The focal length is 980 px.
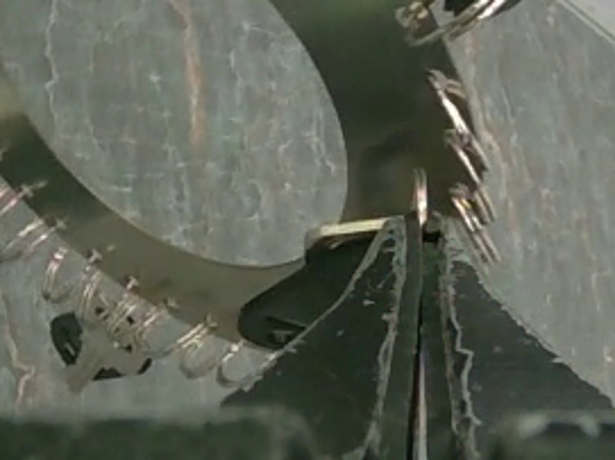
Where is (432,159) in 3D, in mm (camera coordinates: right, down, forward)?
(20, -11, 156)

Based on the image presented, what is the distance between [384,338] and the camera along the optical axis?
98 millimetres

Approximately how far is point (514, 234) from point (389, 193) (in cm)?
56.3

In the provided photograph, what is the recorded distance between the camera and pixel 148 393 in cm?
50.9

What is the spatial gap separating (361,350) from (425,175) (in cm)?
6.6

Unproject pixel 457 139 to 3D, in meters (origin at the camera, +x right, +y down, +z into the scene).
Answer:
(0.024, -0.014, 0.153)

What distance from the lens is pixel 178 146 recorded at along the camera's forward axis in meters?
0.540

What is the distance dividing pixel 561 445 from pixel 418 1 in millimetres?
120

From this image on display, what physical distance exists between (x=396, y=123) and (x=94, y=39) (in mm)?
396

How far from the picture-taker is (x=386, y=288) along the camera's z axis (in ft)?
0.370

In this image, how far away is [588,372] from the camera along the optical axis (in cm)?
72.3

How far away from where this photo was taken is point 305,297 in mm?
173

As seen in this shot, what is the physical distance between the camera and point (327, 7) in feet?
0.497

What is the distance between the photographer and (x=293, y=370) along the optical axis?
0.092m

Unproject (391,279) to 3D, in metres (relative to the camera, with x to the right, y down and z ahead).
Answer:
(0.010, 0.006, 0.117)

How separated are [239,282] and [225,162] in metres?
0.378

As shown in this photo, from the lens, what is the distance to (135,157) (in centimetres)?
52.2
